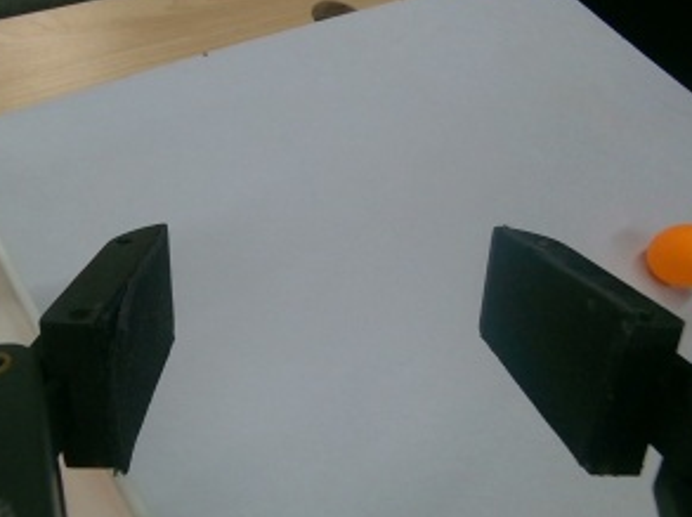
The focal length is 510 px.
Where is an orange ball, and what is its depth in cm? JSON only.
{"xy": [688, 251], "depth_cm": 31.2}
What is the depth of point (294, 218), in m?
0.298
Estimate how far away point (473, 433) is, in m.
0.256
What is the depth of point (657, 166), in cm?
39.9
